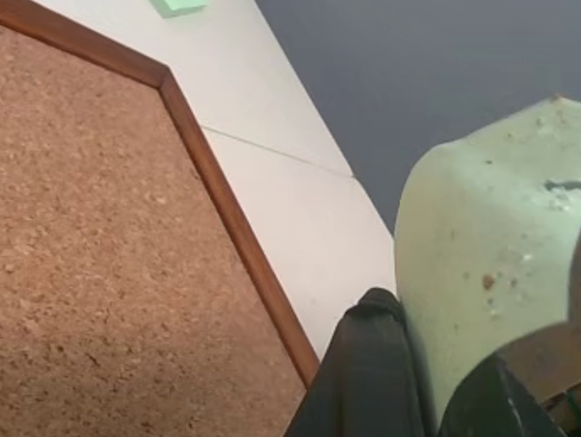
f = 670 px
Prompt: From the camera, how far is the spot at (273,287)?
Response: 0.283 m

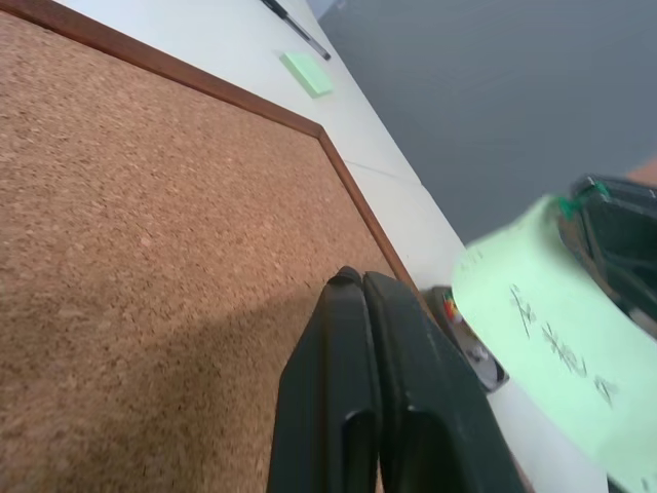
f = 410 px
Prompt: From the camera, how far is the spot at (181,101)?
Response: 0.197 m

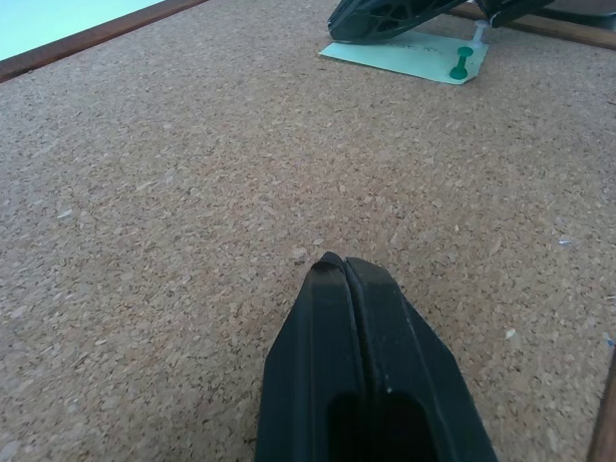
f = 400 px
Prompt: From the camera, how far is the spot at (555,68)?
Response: 0.188 m

